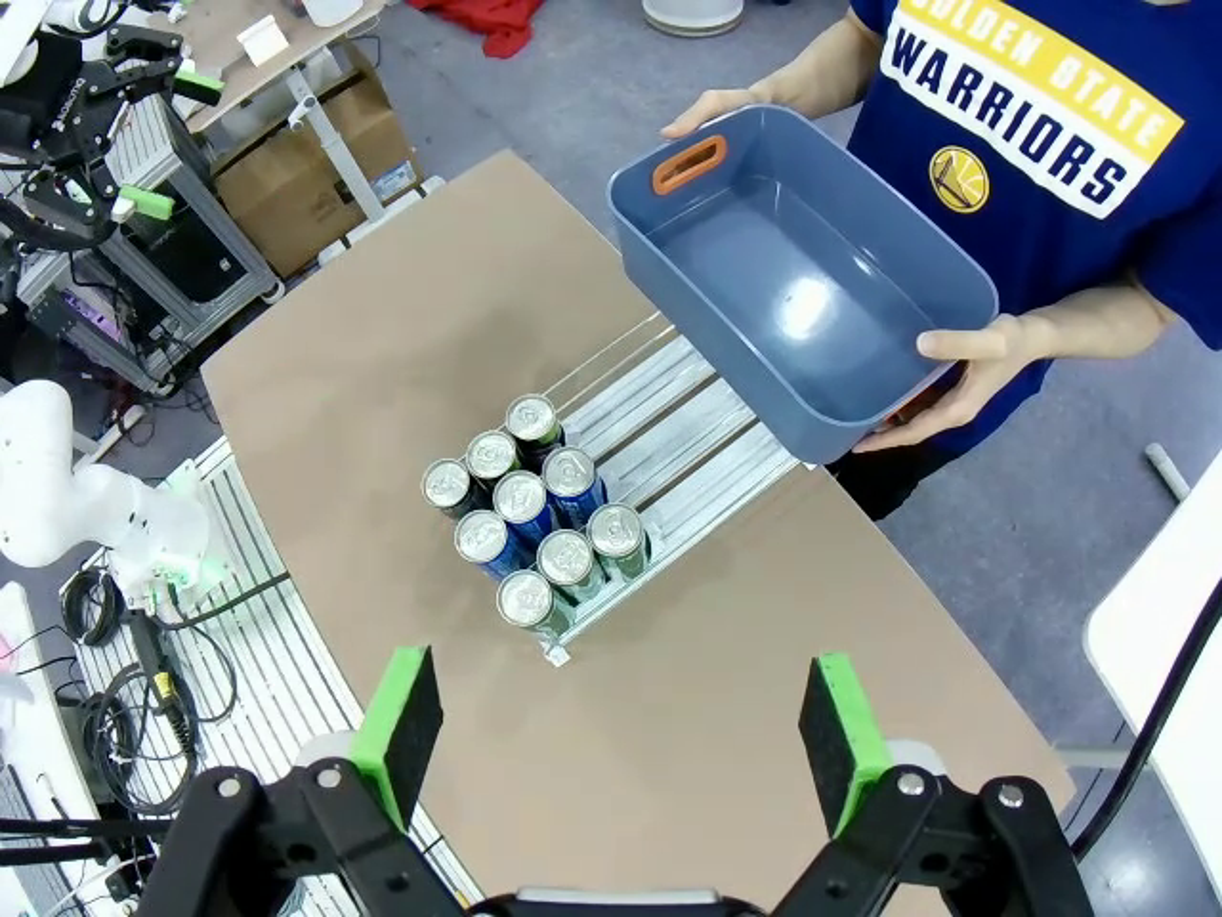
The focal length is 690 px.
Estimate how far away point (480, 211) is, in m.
0.958
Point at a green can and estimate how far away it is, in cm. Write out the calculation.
Position in the image: (617, 533)
Endpoints: (596, 553), (644, 529)
Apparent size = sqrt((644 - 596)**2 + (553 - 529)**2) = 54 px
Real size ~ 4.9 cm
Depth = focal length * real size / apparent size = 690 * 4.9 / 54 = 62.6 cm
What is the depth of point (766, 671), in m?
0.705
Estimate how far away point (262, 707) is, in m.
0.883
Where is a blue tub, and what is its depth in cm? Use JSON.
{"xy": [778, 253], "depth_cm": 59.0}
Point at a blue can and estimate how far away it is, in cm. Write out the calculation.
Position in the image: (569, 476)
Endpoints: (554, 498), (596, 472)
Apparent size = sqrt((596 - 554)**2 + (498 - 472)**2) = 49 px
Real size ~ 4.7 cm
Depth = focal length * real size / apparent size = 690 * 4.7 / 49 = 66.2 cm
